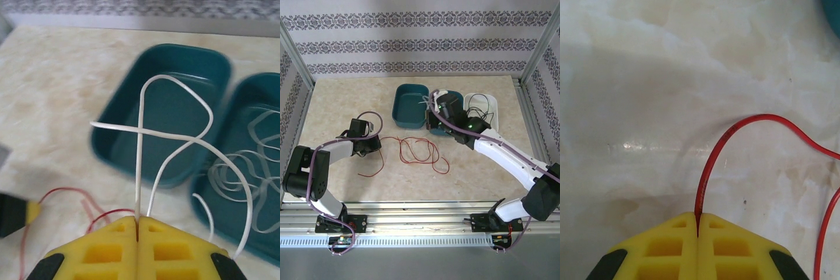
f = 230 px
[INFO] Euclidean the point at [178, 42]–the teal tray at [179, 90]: 5.4 in
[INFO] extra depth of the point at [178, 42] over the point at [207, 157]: 7.7 in
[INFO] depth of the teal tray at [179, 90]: 16.9 in
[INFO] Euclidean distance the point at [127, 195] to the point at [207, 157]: 5.4 in
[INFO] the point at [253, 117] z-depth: 14.7 in
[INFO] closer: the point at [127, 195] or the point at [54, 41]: the point at [127, 195]
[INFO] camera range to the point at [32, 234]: 14.0 in
